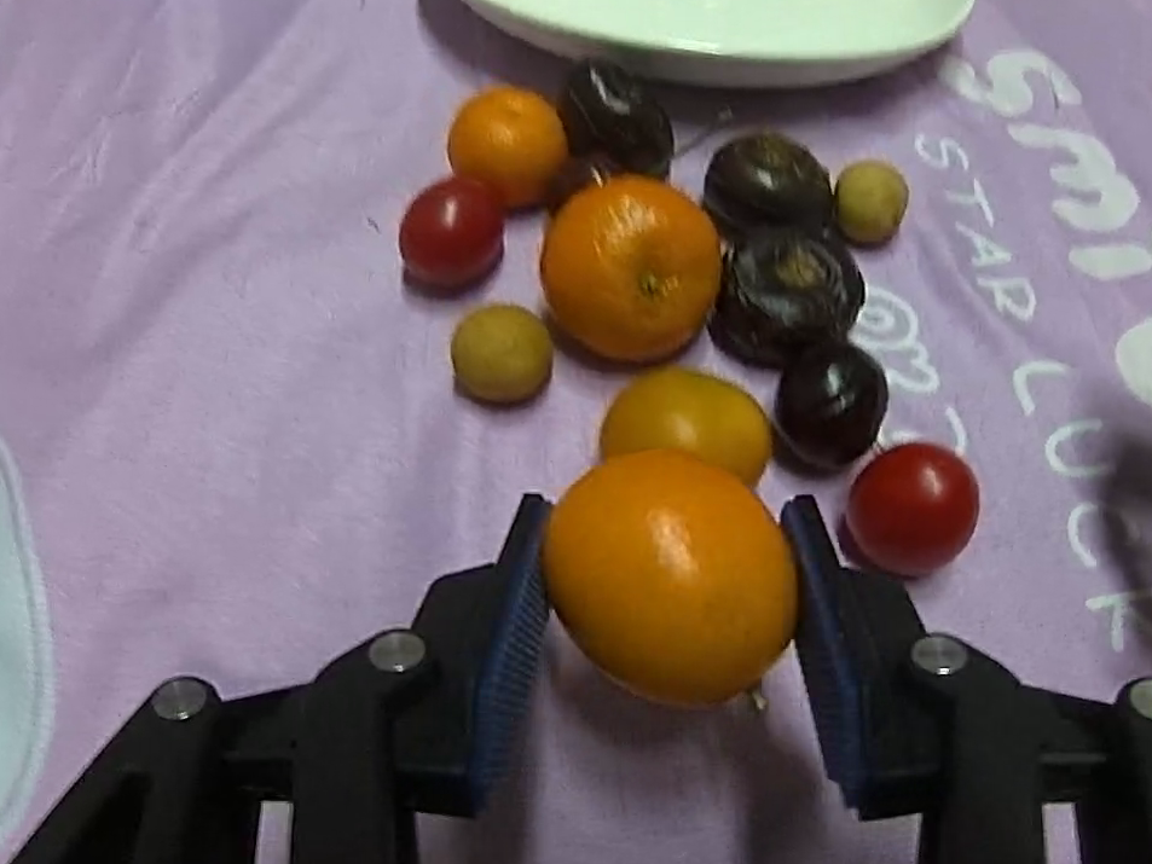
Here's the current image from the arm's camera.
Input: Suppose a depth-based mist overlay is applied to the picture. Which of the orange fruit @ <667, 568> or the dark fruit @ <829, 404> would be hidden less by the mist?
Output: the orange fruit
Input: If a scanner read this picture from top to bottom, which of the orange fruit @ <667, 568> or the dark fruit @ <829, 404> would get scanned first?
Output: the dark fruit
